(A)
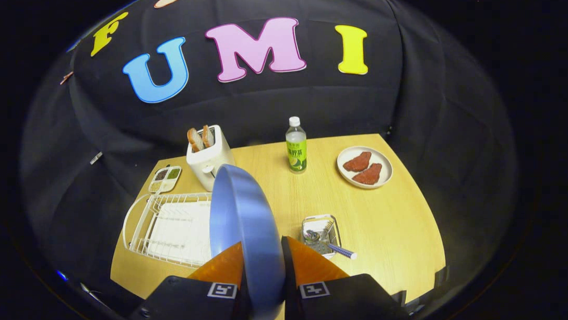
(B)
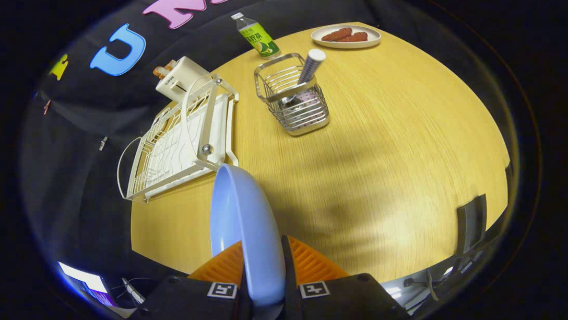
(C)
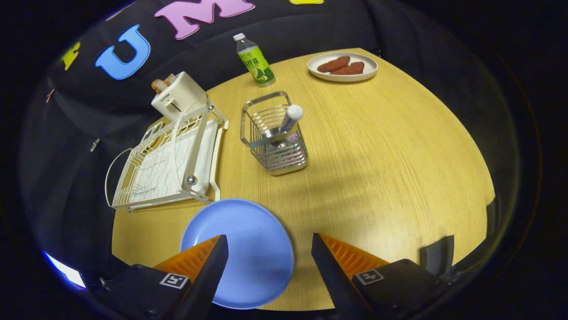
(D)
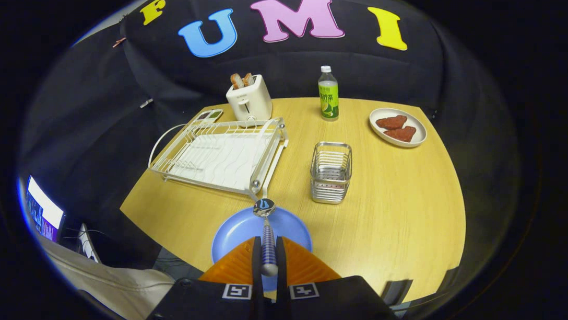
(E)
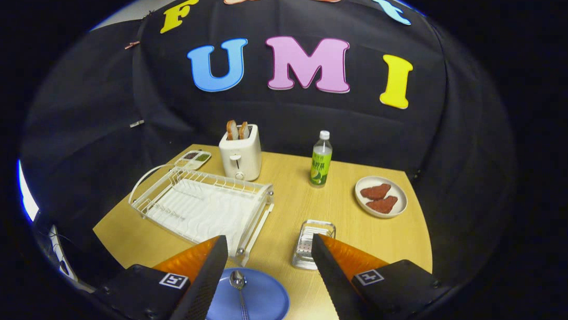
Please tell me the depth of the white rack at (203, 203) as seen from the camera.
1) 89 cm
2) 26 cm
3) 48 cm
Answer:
3
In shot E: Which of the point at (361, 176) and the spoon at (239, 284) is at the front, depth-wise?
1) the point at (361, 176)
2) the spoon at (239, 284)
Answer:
2
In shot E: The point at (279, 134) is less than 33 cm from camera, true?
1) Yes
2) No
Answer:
2
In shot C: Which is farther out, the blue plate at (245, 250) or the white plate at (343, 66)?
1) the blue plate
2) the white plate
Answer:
2
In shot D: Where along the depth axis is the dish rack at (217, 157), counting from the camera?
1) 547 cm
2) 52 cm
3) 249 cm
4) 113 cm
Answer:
2
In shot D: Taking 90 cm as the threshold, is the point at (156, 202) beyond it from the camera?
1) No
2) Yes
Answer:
1
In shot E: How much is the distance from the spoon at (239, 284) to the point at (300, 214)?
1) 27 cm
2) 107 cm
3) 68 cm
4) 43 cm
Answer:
1
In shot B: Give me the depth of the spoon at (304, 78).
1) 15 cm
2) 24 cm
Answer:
1
